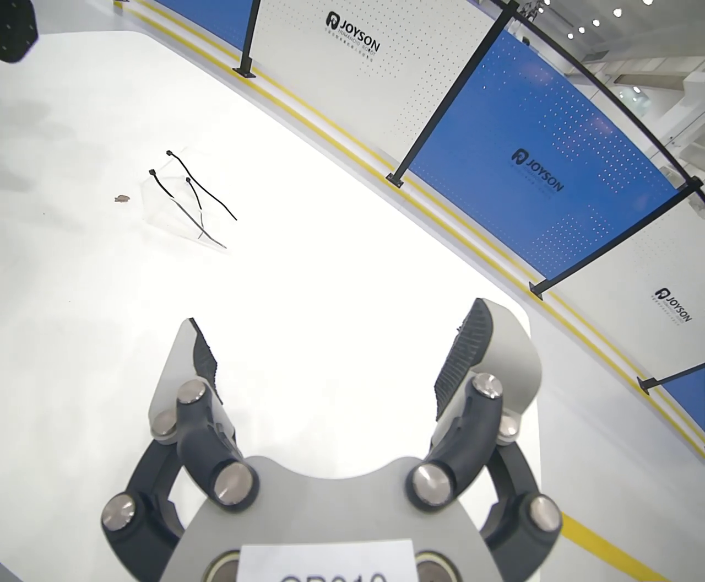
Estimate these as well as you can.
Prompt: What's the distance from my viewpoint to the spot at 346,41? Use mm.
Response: 1443 mm

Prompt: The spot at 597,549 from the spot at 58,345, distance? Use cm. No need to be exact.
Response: 199 cm

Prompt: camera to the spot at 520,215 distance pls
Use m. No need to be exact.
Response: 1.87 m

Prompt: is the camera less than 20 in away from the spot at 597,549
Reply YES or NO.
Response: NO

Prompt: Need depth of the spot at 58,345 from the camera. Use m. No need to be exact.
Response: 0.18 m

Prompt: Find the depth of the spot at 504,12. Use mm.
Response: 1208 mm

